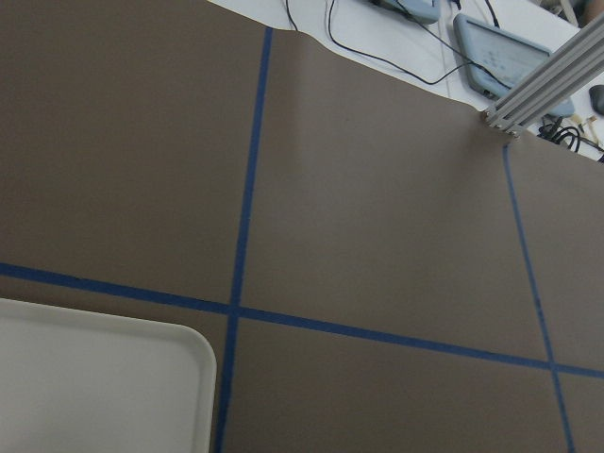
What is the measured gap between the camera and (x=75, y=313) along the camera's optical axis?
1.127ft

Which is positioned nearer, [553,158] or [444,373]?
[444,373]

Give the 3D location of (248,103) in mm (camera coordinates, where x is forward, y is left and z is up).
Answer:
(519, 64, 149)

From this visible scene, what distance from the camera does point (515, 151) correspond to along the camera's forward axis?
2.302 ft

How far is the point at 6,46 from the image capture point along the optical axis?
0.425 metres

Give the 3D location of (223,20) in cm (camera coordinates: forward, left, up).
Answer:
(56.0, 10.1, 26.7)

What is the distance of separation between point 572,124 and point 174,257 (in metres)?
1.015

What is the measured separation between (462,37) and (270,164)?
68.8 centimetres

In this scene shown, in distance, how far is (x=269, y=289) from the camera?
0.430m

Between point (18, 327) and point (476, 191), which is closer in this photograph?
point (18, 327)

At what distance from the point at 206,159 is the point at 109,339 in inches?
7.99

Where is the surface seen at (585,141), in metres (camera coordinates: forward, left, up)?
(1.020, -0.660, 0.205)

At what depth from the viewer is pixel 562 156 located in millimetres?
755

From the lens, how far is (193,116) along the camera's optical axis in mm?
479

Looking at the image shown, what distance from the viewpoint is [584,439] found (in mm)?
507

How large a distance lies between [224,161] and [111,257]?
0.155m

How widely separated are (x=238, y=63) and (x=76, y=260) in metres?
0.306

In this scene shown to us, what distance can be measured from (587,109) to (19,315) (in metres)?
1.265

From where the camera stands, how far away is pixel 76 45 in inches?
18.02

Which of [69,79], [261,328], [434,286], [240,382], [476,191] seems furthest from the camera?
[476,191]

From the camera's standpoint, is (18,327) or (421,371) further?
(421,371)

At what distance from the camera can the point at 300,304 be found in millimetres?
436

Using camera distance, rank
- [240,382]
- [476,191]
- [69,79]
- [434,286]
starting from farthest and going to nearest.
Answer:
[476,191] > [434,286] > [69,79] > [240,382]
